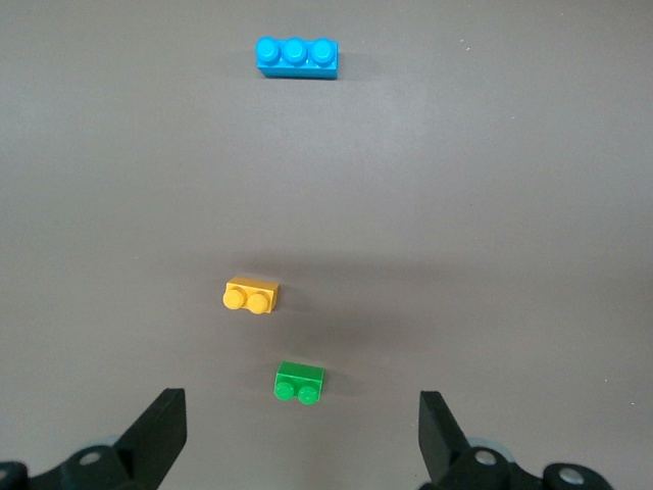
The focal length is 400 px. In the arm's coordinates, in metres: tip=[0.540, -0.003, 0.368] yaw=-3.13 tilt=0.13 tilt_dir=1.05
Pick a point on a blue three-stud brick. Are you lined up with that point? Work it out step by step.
Blue three-stud brick: at (293, 58)
Going straight down, the gripper lands at: (340, 240)
Error right in the picture: about -0.049 m
Error up in the picture: about 0.219 m
Picture right, in the arm's axes = (cos(yaw), sin(yaw)) = (cos(-3.13), sin(-3.13)) = (-1.000, -0.012)
Picture up, in the arm's axes = (-sin(yaw), cos(yaw)) = (0.012, -1.000)
Move = error right * picture right + error up * picture up = -0.049 * (-1.000, -0.012) + 0.219 * (0.012, -1.000) = (0.052, -0.218) m
Target = tip + move = (0.540, -0.003) + (0.052, -0.218) = (0.592, -0.221) m
Length of the move = sqrt(0.052^2 + (-0.218)^2) = 0.224 m
Lined up (within 0.02 m)? 0.224 >= 0.02, so no
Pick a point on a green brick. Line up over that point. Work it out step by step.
Green brick: at (298, 380)
Going straight down, the gripper lands at: (340, 240)
Error right in the picture: about -0.057 m
Error up in the picture: about -0.182 m
Picture right, in the arm's axes = (cos(yaw), sin(yaw)) = (cos(-3.13), sin(-3.13)) = (-1.000, -0.012)
Picture up, in the arm's axes = (-sin(yaw), cos(yaw)) = (0.012, -1.000)
Move = error right * picture right + error up * picture up = -0.057 * (-1.000, -0.012) + (-0.182) * (0.012, -1.000) = (0.055, 0.183) m
Target = tip + move = (0.540, -0.003) + (0.055, 0.183) = (0.595, 0.180) m
Length of the move = sqrt(0.055^2 + 0.183^2) = 0.191 m
Lined up before the move (within 0.02 m)? 0.191 >= 0.02, so no
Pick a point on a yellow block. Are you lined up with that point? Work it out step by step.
Yellow block: at (255, 295)
Going straight down, the gripper lands at: (340, 240)
Error right in the picture: about -0.107 m
Error up in the picture: about -0.061 m
Picture right, in the arm's axes = (cos(yaw), sin(yaw)) = (cos(-3.13), sin(-3.13)) = (-1.000, -0.012)
Picture up, in the arm's axes = (-sin(yaw), cos(yaw)) = (0.012, -1.000)
Move = error right * picture right + error up * picture up = -0.107 * (-1.000, -0.012) + (-0.061) * (0.012, -1.000) = (0.106, 0.062) m
Target = tip + move = (0.540, -0.003) + (0.106, 0.062) = (0.646, 0.059) m
Length of the move = sqrt(0.106^2 + 0.062^2) = 0.123 m
Lined up (within 0.02 m)? 0.123 >= 0.02, so no
